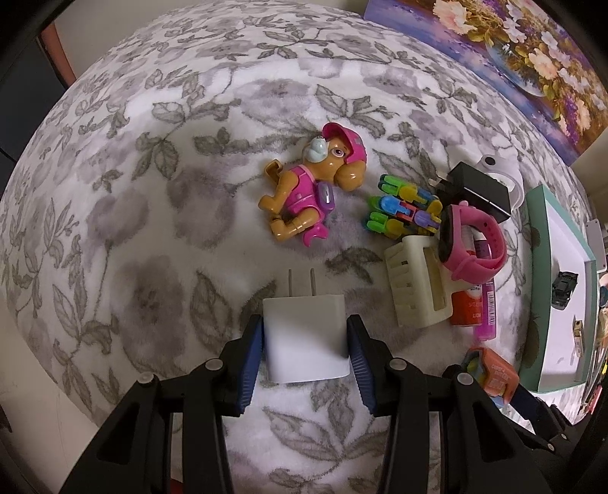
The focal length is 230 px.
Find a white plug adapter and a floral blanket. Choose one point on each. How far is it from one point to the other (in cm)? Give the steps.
White plug adapter: at (304, 330), depth: about 10.6 cm
Floral blanket: at (140, 251), depth: about 13.0 cm
Gap across the image: about 11.7 cm
Depth gap = 13.0 - 10.6 = 2.4 cm
Straight-line distance = sqrt(gap across the image^2 + depth gap^2) = sqrt(11.7^2 + 2.4^2) = 11.9 cm
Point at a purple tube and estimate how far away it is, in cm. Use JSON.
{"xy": [484, 331], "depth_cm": 13.2}
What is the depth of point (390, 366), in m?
0.07
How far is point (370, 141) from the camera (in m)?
0.16
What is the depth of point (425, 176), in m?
0.16
